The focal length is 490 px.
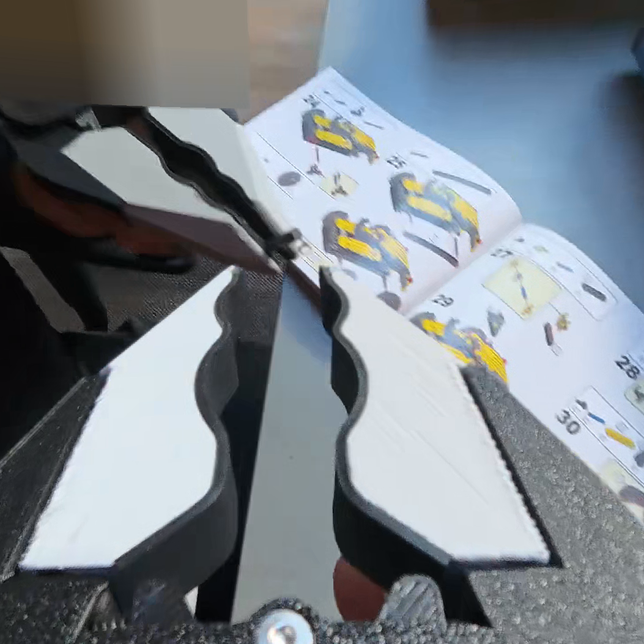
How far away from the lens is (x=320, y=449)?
0.261m

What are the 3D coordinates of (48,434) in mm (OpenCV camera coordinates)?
(-46, 19, 78)

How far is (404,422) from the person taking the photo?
0.280 ft

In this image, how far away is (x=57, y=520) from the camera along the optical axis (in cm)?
6.5

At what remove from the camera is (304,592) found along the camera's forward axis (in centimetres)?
23.4

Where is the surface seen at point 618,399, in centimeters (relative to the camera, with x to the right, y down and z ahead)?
(15.1, 4.1, 26.7)

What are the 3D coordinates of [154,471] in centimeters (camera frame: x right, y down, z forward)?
(-2.6, 2.3, 7.3)

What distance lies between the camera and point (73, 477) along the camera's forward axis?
0.232 feet

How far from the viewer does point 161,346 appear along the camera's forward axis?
10.0cm

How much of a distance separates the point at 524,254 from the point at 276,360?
0.504 ft

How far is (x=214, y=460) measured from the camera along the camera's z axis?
76mm

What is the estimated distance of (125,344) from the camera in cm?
39.7

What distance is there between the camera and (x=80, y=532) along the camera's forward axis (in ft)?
0.209
